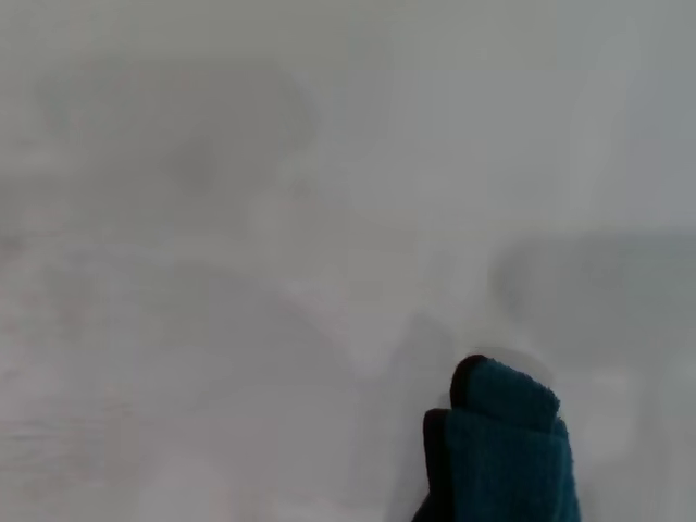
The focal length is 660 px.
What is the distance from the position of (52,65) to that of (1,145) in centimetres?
3.7

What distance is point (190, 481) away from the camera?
0.245m

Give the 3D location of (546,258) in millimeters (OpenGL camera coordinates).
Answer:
(79, 2, -274)

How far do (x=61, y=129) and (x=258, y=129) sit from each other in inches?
3.00

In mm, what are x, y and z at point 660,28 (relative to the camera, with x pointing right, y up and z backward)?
(134, 103, -292)

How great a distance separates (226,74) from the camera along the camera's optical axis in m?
0.269

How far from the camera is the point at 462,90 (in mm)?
278

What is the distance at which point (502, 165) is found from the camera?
275mm

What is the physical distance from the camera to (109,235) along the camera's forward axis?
255mm

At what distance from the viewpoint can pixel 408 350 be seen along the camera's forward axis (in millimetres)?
261

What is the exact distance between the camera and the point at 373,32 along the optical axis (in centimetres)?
27.8

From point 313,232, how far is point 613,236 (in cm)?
12.6

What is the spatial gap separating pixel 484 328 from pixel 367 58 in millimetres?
122

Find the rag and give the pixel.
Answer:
(502, 446)

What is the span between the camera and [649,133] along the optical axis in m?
0.284
